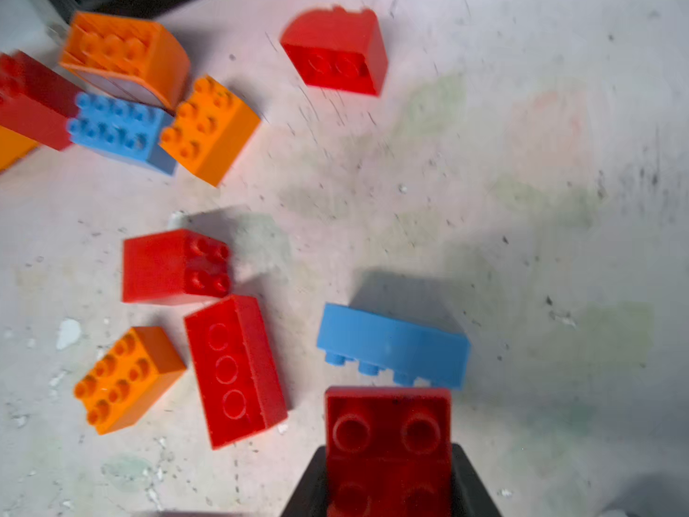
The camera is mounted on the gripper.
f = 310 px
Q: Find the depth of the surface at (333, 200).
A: 18.4 centimeters
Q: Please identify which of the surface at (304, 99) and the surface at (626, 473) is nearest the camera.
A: The surface at (626, 473)
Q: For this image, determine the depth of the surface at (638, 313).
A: 12.5 centimeters
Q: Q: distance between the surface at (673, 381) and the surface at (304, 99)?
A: 23.1 centimeters
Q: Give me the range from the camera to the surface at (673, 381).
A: 11.6 centimeters
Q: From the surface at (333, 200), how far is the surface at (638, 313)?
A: 15.8 centimeters
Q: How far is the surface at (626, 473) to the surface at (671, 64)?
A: 17.7 centimeters
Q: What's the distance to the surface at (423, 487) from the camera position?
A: 7.2 centimeters
